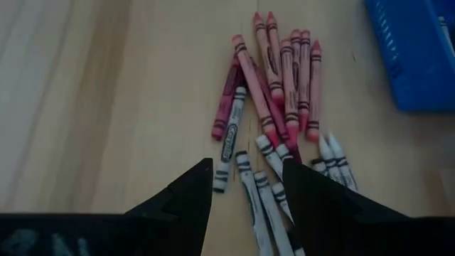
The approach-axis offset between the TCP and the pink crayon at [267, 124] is 0.063 m.
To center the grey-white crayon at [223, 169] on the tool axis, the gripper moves 0.014 m to the left and 0.023 m down.
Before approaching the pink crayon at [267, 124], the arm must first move 0.018 m to the right and 0.002 m up.
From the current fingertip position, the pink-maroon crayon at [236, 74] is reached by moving 0.005 m to the left, 0.035 m up and 0.088 m forward.
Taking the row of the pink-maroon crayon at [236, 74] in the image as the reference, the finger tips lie below it.
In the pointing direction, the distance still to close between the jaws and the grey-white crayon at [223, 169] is 0.041 m.
